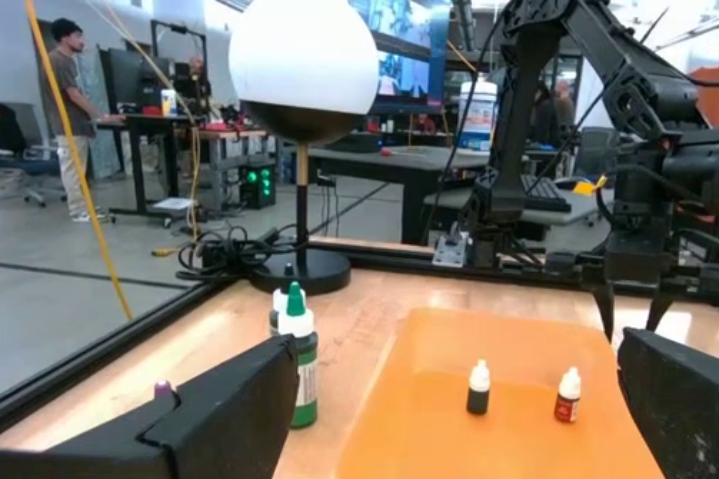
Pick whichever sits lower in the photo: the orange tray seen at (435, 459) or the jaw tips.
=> the orange tray seen at (435, 459)
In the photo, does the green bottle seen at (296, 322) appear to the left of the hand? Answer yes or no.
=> yes
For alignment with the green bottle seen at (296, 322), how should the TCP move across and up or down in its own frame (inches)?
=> 3.9 inches to the left / 4.3 inches down
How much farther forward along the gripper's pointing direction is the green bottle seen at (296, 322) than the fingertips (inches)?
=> 8.7 inches
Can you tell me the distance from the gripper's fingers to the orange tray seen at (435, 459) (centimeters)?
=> 27.7 centimeters
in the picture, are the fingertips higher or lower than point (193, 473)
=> higher
